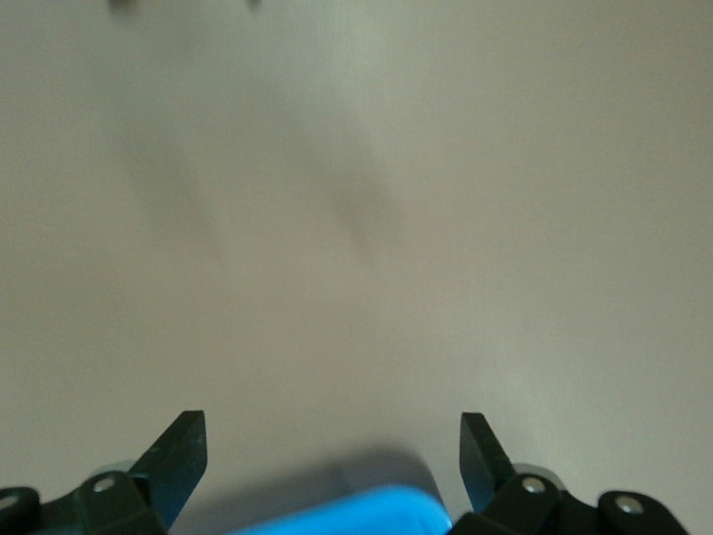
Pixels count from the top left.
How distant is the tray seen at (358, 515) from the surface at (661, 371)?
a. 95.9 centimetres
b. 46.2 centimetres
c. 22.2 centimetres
c
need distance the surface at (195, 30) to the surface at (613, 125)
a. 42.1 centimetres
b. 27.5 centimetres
b
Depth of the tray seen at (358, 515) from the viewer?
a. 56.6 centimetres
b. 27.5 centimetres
b
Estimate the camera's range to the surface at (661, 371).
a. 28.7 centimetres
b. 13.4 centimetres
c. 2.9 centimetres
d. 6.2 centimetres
a
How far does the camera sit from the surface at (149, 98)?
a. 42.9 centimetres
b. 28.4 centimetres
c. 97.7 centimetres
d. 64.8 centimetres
b
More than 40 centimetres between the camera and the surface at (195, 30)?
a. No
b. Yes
a
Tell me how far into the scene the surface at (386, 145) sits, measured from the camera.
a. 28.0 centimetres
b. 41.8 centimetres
a
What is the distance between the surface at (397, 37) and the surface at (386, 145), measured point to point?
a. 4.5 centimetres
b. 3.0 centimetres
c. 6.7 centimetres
c
